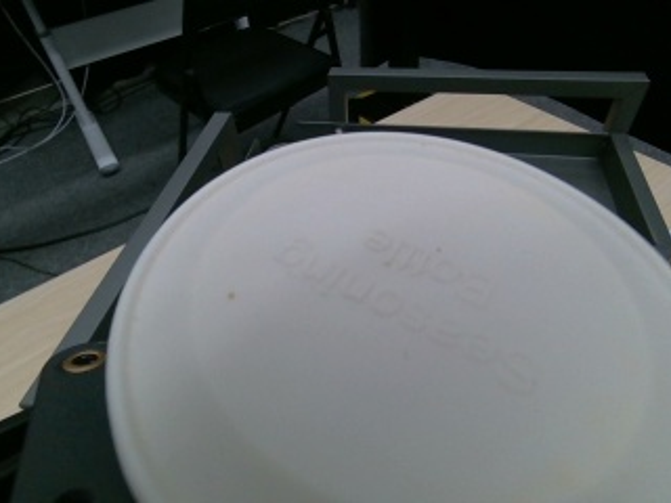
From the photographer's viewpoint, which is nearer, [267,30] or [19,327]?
[19,327]

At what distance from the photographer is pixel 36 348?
387 mm

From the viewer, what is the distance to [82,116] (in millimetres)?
2122

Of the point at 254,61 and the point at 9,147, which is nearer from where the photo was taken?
the point at 254,61

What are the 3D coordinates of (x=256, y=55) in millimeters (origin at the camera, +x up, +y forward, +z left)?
(644, 1484, 259)

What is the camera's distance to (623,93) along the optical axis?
291mm

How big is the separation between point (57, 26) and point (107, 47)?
21.6 centimetres

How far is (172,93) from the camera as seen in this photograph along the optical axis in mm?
1550

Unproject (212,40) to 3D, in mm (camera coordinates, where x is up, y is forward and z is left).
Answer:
(757, 1614, 442)

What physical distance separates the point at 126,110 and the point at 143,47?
35.5 cm

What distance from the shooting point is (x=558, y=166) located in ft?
1.007

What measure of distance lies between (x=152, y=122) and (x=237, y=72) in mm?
1059

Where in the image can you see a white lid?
(420, 323)

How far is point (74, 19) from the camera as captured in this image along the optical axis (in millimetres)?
2041

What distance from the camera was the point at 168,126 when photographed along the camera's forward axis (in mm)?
2214

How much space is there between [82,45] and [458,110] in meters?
2.120

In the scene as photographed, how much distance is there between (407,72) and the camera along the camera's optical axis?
0.347 meters

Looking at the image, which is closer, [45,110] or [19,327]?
[19,327]
